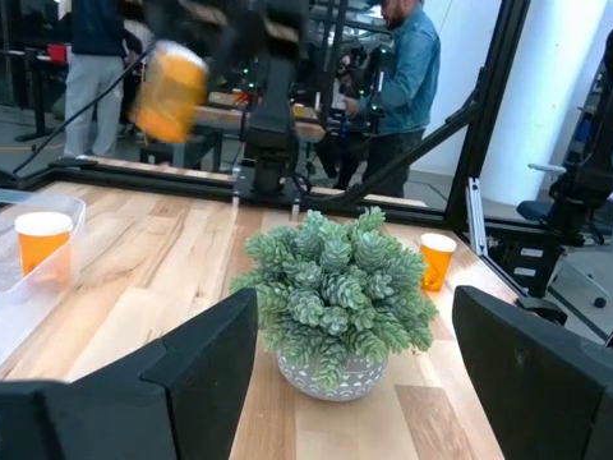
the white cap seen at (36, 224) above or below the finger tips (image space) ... above
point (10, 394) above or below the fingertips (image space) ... below
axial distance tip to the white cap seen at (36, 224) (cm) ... 26.0
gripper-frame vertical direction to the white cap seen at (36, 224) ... down
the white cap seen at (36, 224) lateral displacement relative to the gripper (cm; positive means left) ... +27.4
